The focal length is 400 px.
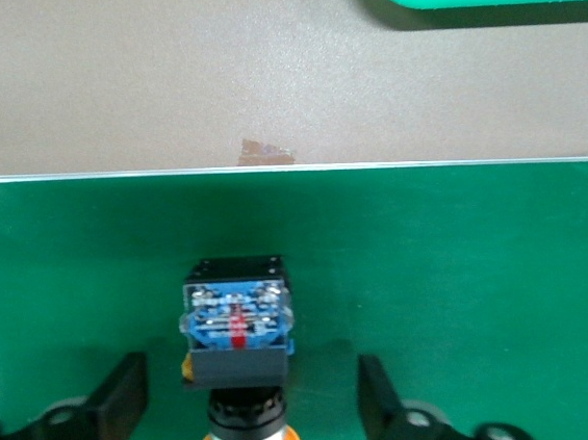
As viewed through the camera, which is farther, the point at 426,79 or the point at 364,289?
the point at 426,79

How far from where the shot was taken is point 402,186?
5.92 inches

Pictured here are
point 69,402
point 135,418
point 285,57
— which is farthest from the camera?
point 285,57

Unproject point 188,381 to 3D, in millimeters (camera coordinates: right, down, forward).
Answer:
(-34, 53, 130)

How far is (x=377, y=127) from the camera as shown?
0.216m

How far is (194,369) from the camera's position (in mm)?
126

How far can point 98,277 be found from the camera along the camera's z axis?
152 millimetres

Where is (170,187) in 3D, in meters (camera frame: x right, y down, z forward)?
(-0.046, -0.012, 0.147)

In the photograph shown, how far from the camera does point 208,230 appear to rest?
0.495ft

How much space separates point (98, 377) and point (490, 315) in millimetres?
160

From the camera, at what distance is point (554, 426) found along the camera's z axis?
0.561 feet

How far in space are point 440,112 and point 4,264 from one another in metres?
0.213

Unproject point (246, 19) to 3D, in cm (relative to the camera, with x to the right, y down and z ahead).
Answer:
(-2.4, -10.2, 20.4)

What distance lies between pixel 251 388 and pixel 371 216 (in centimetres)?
7.4

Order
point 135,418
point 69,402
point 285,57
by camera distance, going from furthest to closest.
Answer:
point 285,57 > point 69,402 > point 135,418

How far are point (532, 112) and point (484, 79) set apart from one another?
3.2 cm

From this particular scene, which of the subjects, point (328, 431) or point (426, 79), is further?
point (426, 79)

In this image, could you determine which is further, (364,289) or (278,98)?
(278,98)

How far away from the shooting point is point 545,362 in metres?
0.166

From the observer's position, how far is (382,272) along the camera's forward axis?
15.6 cm

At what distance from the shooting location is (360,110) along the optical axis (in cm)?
21.4

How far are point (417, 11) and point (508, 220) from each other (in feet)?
0.390

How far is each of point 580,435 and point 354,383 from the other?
10.0 cm
